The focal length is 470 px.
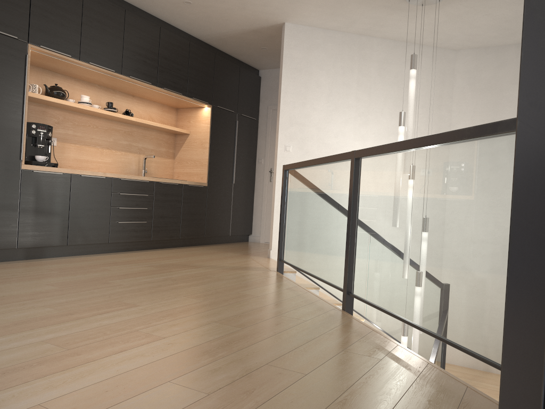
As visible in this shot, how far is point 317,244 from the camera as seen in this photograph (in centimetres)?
352

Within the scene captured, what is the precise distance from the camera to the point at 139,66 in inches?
205

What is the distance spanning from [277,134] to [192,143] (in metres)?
1.57

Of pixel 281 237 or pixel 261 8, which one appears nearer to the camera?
pixel 281 237

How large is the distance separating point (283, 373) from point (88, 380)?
0.70 metres

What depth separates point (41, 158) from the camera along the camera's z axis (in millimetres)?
4321

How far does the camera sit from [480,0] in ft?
14.9

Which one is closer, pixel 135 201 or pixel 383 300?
pixel 383 300

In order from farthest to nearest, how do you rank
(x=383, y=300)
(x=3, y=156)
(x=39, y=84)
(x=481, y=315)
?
1. (x=39, y=84)
2. (x=3, y=156)
3. (x=383, y=300)
4. (x=481, y=315)

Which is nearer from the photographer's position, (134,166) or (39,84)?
(39,84)

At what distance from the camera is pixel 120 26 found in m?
4.95

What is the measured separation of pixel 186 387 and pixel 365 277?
4.65 ft

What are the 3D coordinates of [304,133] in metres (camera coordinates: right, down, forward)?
(0.37, -0.82, 5.47)

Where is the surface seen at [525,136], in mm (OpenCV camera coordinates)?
(296, -79, 553)

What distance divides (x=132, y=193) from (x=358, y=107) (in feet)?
9.24

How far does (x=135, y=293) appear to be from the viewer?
10.1 ft

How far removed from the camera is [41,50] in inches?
165

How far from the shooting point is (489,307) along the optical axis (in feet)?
5.77

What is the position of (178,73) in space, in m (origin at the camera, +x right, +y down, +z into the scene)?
(-1.15, -1.59, 5.76)

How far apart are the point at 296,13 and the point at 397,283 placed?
3.67 meters

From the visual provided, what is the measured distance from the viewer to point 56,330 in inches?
85.8

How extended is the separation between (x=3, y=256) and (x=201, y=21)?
131 inches

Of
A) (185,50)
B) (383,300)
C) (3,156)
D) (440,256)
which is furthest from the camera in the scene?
(185,50)
